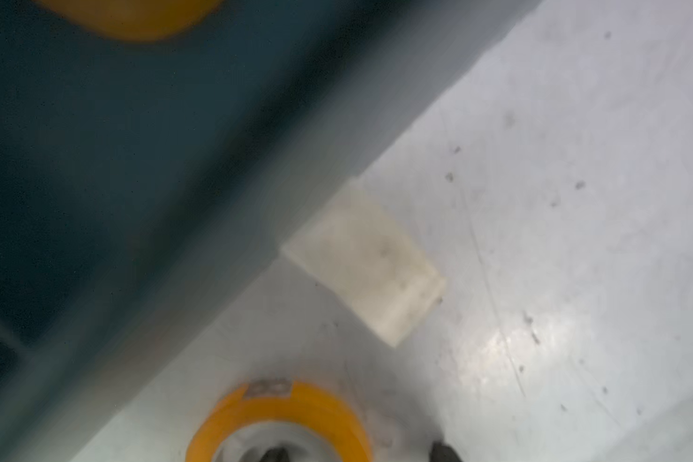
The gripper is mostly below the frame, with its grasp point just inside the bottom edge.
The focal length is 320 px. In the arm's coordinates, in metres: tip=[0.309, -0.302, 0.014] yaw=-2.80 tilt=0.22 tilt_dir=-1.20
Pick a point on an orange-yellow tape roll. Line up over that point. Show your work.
Orange-yellow tape roll: at (305, 406)
Where the gripper would land: (347, 456)
Error right in the picture: about -0.012 m
Error up in the picture: about 0.021 m
Picture right, in the arm's axes = (cos(yaw), sin(yaw)) = (cos(-2.80), sin(-2.80)) = (-0.942, -0.335)
Picture up, in the arm's axes = (-sin(yaw), cos(yaw)) = (0.335, -0.942)
Move = error right * picture right + error up * picture up = -0.012 * (-0.942, -0.335) + 0.021 * (0.335, -0.942) = (0.018, -0.016) m
Goal = tip + move = (0.309, -0.302) + (0.018, -0.016) = (0.327, -0.318) m
Length of the move = sqrt(0.018^2 + (-0.016)^2) = 0.024 m
Lined up before moving (within 0.02 m)? 0.024 >= 0.02, so no
